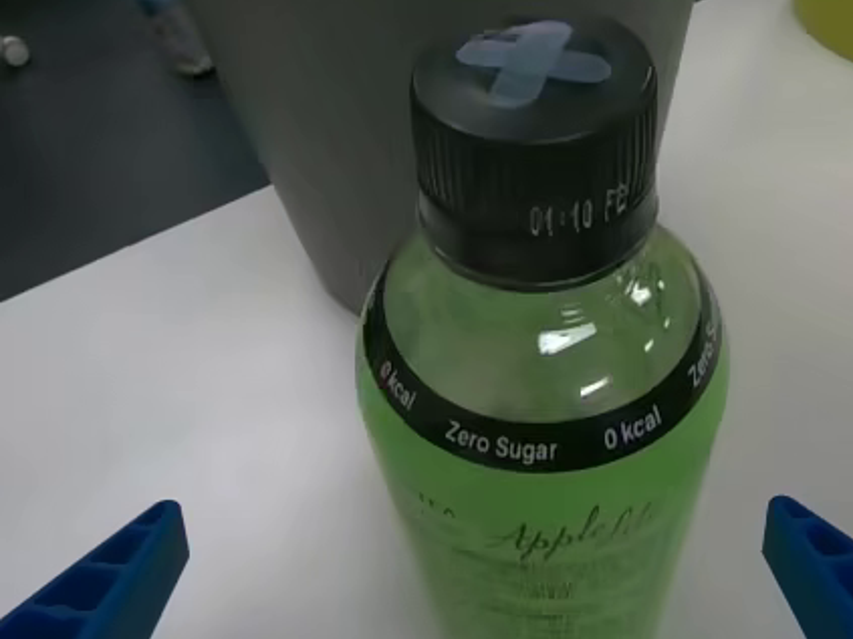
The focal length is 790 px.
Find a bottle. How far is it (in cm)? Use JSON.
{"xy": [545, 402], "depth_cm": 10.7}
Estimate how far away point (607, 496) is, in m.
0.11
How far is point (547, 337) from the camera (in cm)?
10.4
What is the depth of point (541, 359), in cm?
10.5
